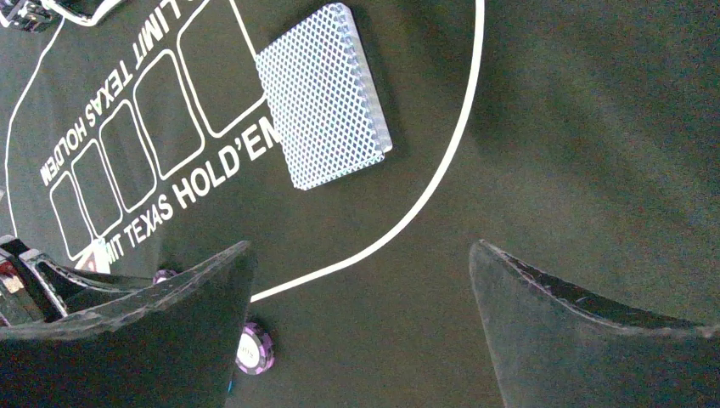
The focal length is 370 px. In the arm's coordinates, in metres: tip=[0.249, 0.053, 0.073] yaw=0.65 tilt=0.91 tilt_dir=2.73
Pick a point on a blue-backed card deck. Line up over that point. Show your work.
Blue-backed card deck: at (323, 106)
Where the gripper would land: (425, 223)
Gap right in the picture: about -0.055 m
Gap up in the picture: about 0.066 m
Picture right, in the arm's axes = (cos(yaw), sin(yaw)) = (cos(0.65), sin(0.65)) = (0.796, 0.605)
Picture up, in the arm's axes = (-sin(yaw), cos(yaw)) = (-0.605, 0.796)
Move = gap right * picture right + gap up * picture up = -0.055 * (0.796, 0.605) + 0.066 * (-0.605, 0.796) = (-0.084, 0.019) m
New position = tip + move = (0.249, 0.053) + (-0.084, 0.019) = (0.165, 0.072) m
Length of the move = sqrt((-0.084)^2 + 0.019^2) = 0.086 m
Already lined up (within 0.02 m)? 0.086 >= 0.02, so no
